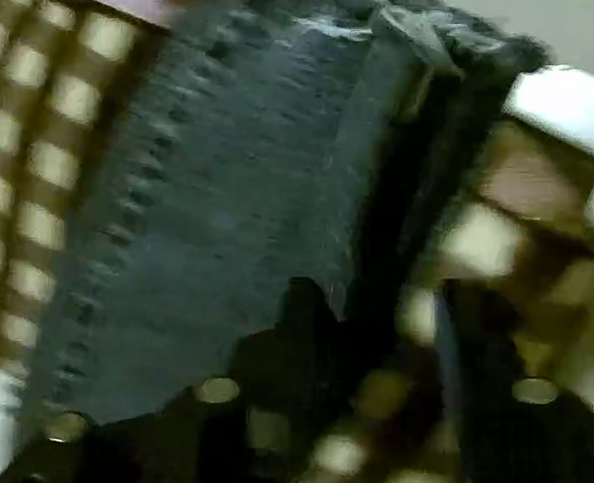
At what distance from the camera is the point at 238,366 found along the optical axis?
0.09 meters

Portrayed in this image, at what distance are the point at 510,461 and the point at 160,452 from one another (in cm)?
5.3

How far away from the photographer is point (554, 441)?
0.07 meters

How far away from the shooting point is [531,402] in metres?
0.07

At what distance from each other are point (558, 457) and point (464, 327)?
0.119 feet

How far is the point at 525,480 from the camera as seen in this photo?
0.07 metres

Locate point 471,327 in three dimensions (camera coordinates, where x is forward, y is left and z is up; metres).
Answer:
(0.094, -0.033, -0.017)

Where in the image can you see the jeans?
(257,163)

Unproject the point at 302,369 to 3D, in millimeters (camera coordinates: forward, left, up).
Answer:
(90, -1, -23)

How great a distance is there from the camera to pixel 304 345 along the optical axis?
0.316 feet

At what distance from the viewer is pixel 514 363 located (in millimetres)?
83

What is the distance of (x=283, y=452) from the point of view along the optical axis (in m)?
0.08

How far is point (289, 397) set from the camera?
0.277 ft
